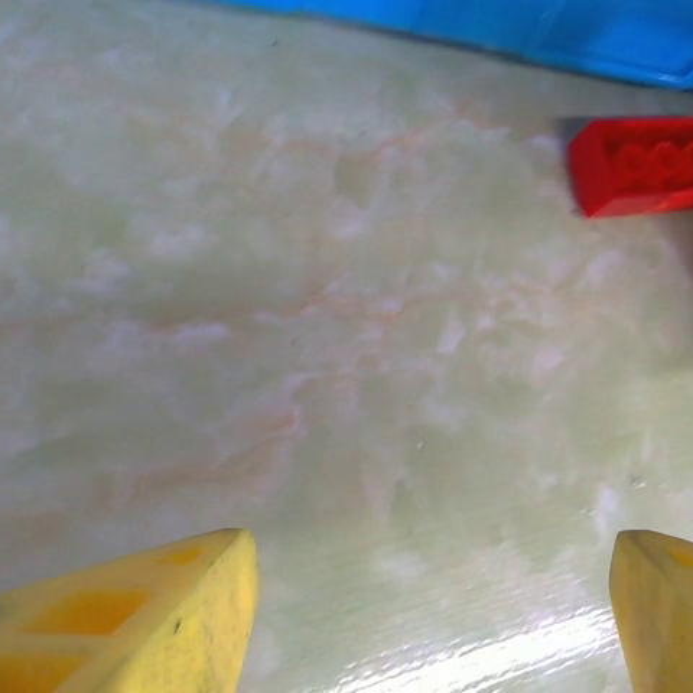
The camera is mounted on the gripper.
Is the horizontal gap from the small red plastic brick seen at [631, 165] to the left edge bigger than half the image width?
yes
Suppose a robot must pull the small red plastic brick seen at [631, 165], not push it, so it ends up further off-centre in the image. Which side of the small red plastic brick seen at [631, 165] should the gripper hold, left or right?
right
